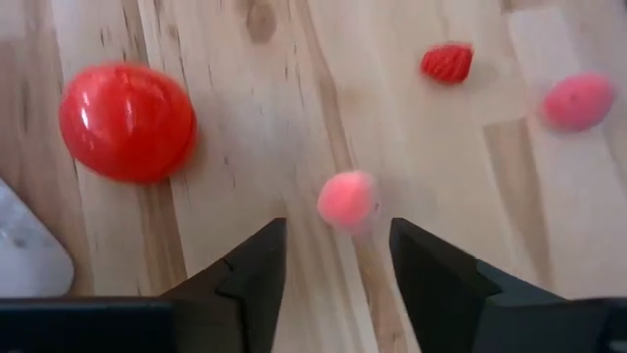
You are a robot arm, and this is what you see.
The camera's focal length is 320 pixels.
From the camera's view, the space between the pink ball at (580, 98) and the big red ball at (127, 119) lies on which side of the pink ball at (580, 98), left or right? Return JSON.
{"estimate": "left"}
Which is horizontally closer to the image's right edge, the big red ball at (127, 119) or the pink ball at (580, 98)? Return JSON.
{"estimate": "the pink ball"}
